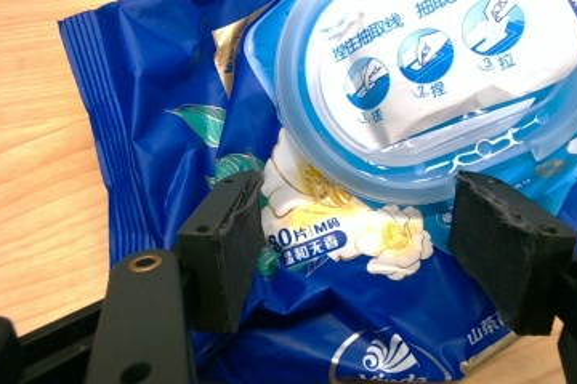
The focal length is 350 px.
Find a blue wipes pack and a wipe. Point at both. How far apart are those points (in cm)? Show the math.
Blue wipes pack: pixel (358, 96), depth: about 10.0 cm
Wipe: pixel (412, 68), depth: about 9.7 cm
Offset in the image plane: about 1.7 cm
Depth offset = 10.0 - 9.7 = 0.3 cm
Total distance = sqrt(offset in the image plane^2 + depth offset^2) = sqrt(1.7^2 + 0.3^2) = 1.7 cm
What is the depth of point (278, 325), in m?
0.08
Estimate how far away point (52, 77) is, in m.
0.14
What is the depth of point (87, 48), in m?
0.09
